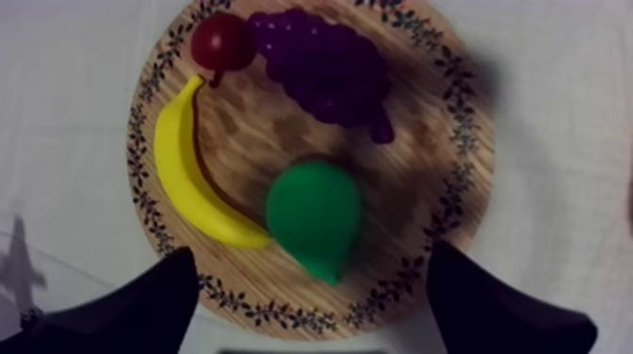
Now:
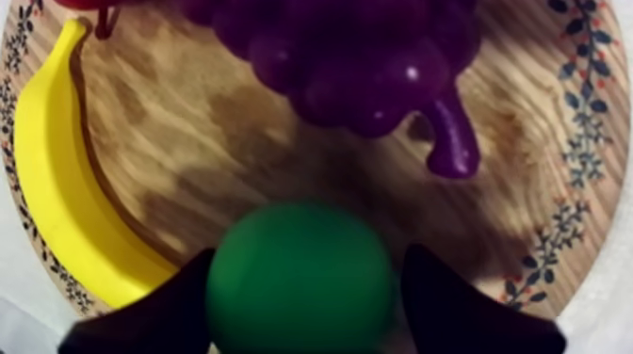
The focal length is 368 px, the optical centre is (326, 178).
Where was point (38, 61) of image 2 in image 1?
[167, 97]
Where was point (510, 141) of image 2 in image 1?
[421, 134]
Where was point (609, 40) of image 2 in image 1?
[471, 76]
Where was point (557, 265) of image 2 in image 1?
[461, 202]
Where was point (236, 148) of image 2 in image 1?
[286, 145]
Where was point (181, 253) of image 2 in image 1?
[248, 207]
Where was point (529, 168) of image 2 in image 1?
[433, 146]
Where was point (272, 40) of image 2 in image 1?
[306, 86]
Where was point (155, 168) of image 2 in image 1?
[240, 158]
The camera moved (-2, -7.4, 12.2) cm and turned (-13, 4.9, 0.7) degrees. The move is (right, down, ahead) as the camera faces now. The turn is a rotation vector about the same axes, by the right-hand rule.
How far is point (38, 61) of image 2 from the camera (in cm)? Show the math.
In image 1: (167, 97)
Lens distortion: too large to triangulate
Depth ≈ 13.5 cm
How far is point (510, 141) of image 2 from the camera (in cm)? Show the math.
In image 1: (421, 134)
Lens distortion: too large to triangulate
Depth ≈ 11.5 cm
